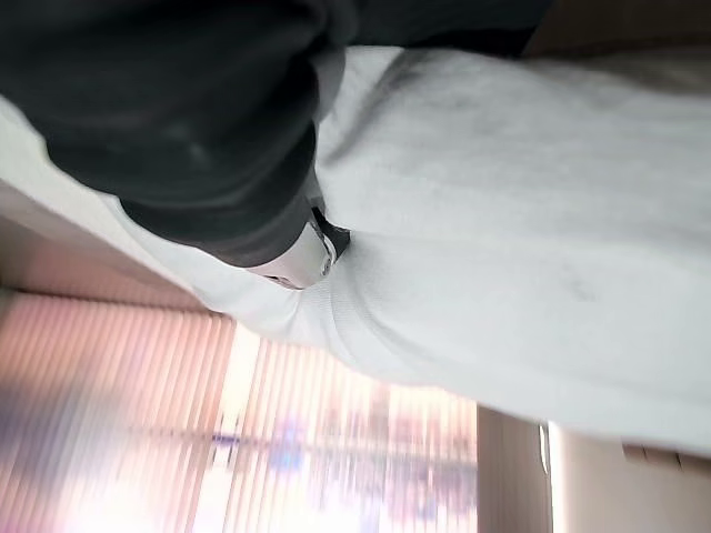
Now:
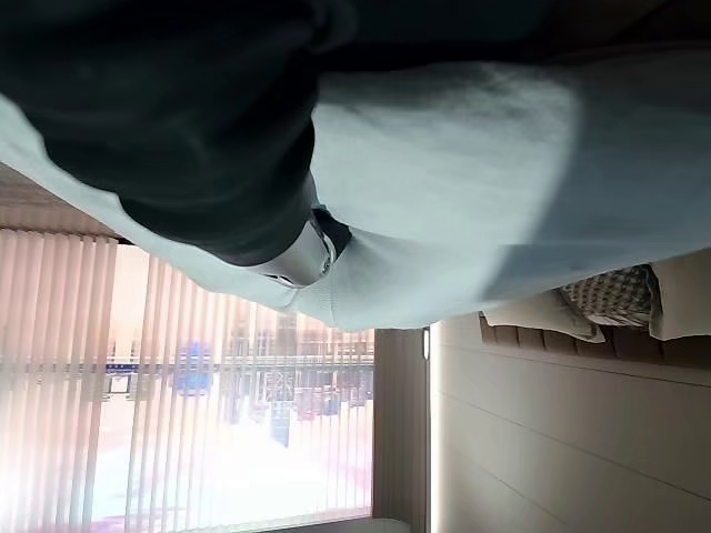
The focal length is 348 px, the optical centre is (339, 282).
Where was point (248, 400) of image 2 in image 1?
[337, 488]
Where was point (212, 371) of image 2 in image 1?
[304, 451]
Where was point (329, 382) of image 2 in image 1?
[424, 481]
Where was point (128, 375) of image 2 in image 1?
[230, 447]
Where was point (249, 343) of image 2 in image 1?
[341, 426]
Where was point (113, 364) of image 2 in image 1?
[219, 435]
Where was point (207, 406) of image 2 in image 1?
[297, 491]
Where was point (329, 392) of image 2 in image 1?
[424, 493]
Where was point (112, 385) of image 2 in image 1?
[216, 455]
